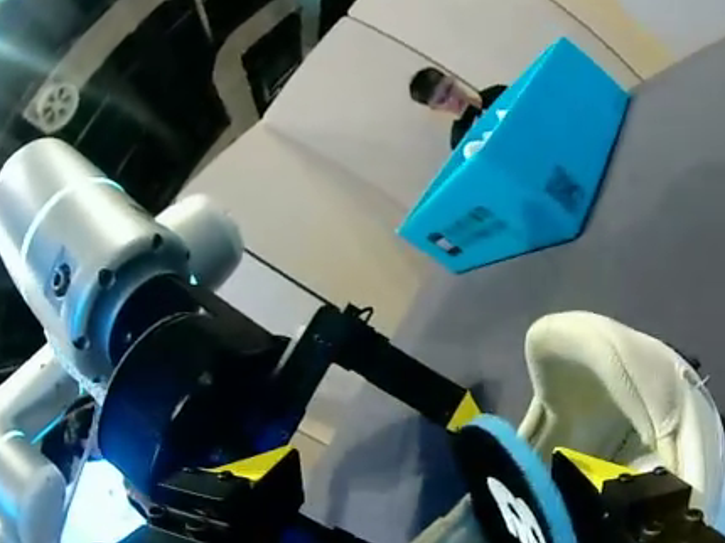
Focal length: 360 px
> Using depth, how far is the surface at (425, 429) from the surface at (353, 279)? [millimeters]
1314 mm
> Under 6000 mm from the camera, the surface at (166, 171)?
yes
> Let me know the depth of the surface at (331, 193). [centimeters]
183.1 cm
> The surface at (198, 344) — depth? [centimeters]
10.1 cm
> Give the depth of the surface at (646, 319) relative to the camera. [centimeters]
18.0 cm
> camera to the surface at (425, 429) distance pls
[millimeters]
399 mm
